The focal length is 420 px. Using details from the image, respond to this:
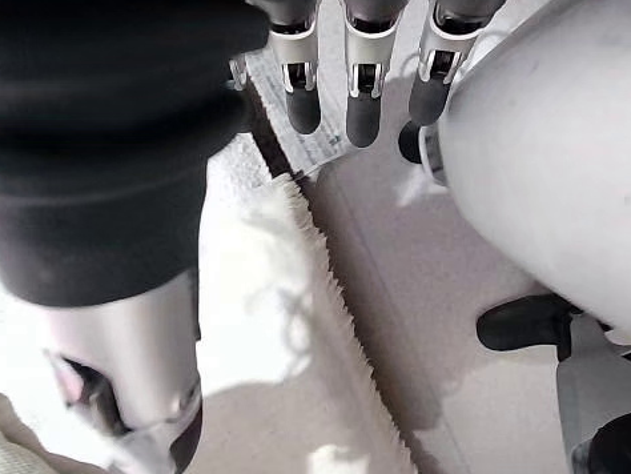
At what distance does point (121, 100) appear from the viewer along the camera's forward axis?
49 mm

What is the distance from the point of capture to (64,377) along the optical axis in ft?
0.220

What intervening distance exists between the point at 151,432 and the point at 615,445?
352 mm

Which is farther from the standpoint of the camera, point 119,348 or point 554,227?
point 554,227

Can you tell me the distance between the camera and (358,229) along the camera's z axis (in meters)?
0.688

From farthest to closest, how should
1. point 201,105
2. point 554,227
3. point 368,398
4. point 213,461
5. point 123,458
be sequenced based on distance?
point 368,398 → point 213,461 → point 554,227 → point 123,458 → point 201,105

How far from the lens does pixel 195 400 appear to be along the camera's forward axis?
8.1 centimetres

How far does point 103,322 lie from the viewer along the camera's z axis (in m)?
0.062

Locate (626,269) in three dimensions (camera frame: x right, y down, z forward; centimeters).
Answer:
(6.0, 0.6, 8.3)

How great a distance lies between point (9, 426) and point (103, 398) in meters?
0.354

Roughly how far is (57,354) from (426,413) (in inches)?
31.03

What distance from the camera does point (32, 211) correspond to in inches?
1.97

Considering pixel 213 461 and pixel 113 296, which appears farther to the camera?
pixel 213 461

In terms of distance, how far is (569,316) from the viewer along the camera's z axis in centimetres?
58.1

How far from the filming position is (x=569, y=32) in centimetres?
9.3

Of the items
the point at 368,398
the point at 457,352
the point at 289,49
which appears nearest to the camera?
the point at 289,49

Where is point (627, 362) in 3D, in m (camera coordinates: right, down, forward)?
(0.302, 0.122, 0.416)

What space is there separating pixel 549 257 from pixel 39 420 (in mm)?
394

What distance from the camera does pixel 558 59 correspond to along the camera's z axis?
9.4cm

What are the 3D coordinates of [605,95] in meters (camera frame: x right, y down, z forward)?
(0.054, -0.027, 0.081)

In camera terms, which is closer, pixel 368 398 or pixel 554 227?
pixel 554 227

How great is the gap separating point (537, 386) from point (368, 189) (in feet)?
1.371

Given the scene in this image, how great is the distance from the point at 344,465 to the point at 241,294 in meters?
0.247
